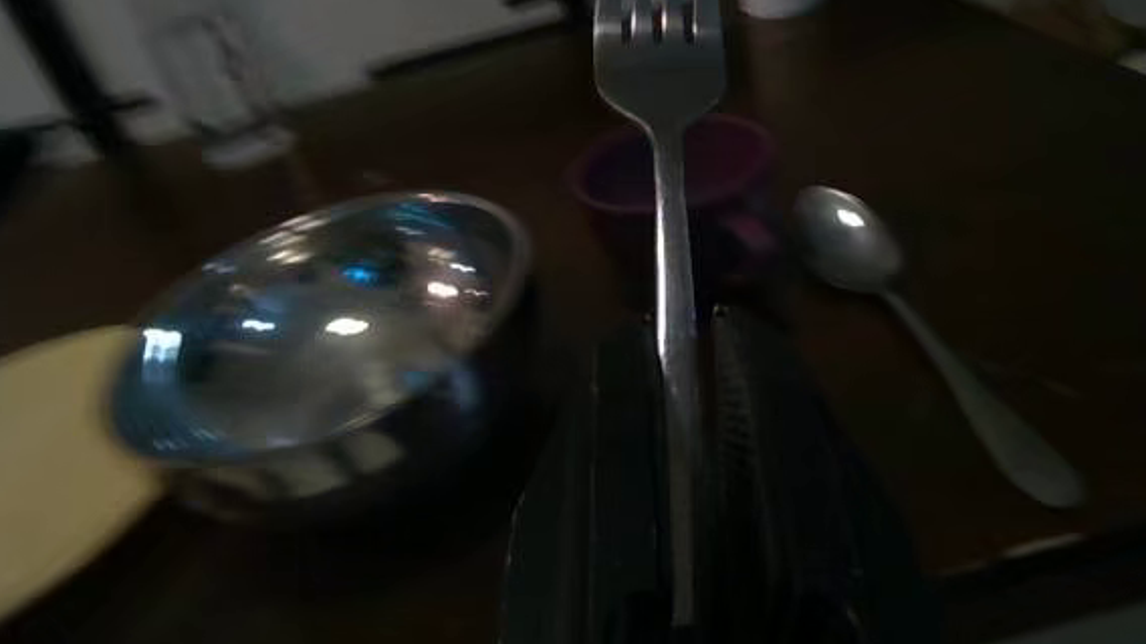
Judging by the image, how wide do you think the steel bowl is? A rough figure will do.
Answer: 6 inches
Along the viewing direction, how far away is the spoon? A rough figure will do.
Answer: 14 inches
